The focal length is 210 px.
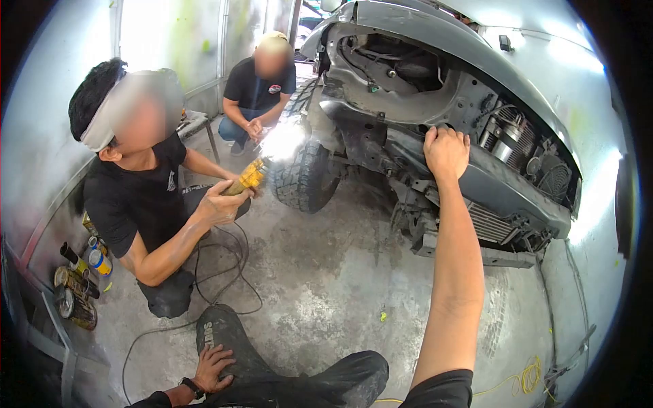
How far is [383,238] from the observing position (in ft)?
3.801

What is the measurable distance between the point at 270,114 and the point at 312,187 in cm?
56.8

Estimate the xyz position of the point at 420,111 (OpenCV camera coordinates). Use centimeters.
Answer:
(30.8, -26.7, 48.8)

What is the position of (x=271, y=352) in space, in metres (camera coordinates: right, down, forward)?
(-0.158, 0.576, 0.661)

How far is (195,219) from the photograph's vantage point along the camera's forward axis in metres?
0.430

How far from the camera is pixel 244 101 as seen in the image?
125.0cm

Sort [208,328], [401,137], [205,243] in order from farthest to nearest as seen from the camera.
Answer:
1. [205,243]
2. [208,328]
3. [401,137]

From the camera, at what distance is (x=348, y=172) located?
1091 millimetres

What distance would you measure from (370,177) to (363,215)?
30.2 centimetres

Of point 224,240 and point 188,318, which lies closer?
point 188,318

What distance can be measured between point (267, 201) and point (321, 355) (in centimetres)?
88.9

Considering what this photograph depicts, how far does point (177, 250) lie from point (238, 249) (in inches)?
22.34

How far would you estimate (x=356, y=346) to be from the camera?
28.44 inches

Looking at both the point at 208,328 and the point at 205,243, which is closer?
the point at 208,328

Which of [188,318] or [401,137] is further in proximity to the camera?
[188,318]

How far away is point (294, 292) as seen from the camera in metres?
0.879

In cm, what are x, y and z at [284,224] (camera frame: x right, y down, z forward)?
(-15.1, 10.2, 116.2)

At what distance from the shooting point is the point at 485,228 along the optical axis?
1.501 feet

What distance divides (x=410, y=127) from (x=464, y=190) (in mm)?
210

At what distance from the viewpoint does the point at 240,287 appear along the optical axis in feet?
2.775

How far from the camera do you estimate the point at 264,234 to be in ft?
3.569

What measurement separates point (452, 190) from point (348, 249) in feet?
2.754

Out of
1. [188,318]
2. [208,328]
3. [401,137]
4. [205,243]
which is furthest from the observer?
[205,243]
